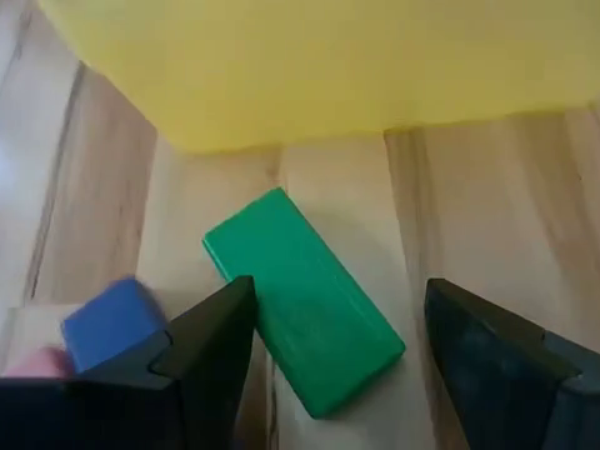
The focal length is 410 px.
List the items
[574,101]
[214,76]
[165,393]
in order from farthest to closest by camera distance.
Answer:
[574,101] → [214,76] → [165,393]

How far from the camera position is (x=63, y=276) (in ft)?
0.433

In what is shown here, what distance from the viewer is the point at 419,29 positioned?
97mm

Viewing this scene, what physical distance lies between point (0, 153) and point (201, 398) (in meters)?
0.149

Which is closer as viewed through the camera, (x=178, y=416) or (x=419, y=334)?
(x=178, y=416)

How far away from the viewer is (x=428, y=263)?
0.388ft

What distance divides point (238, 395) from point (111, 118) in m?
0.123

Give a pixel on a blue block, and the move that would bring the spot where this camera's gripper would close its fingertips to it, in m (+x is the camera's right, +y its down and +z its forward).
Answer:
[111, 328], offset (-0.062, 0.007, -0.001)

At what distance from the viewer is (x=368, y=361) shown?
96mm

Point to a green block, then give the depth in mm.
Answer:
(305, 318), 103 mm

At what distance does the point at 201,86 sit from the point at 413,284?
8.1 centimetres

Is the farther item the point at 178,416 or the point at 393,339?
the point at 393,339

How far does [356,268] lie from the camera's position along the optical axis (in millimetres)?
120

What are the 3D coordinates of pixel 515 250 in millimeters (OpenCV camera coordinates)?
(63, 8, 116)

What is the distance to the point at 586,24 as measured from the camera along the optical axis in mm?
97

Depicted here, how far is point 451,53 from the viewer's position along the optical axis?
105 millimetres

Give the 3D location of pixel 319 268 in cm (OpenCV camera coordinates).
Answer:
(0.5, 1.2, 10.8)

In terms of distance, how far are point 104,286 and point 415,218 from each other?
0.328 ft

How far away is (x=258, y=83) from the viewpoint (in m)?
0.111
